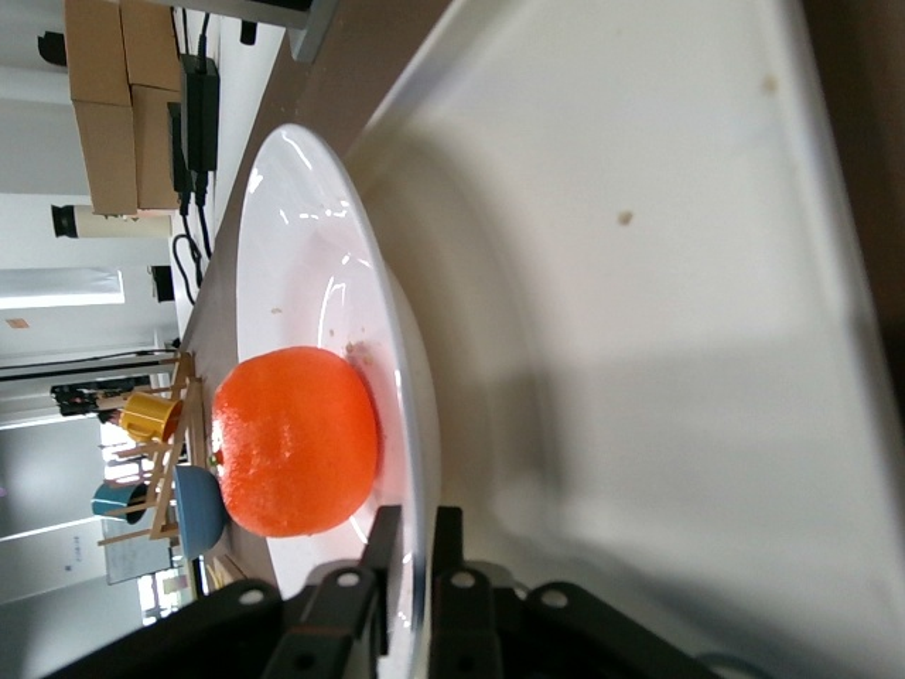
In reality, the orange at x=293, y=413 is 6 centimeters wide.
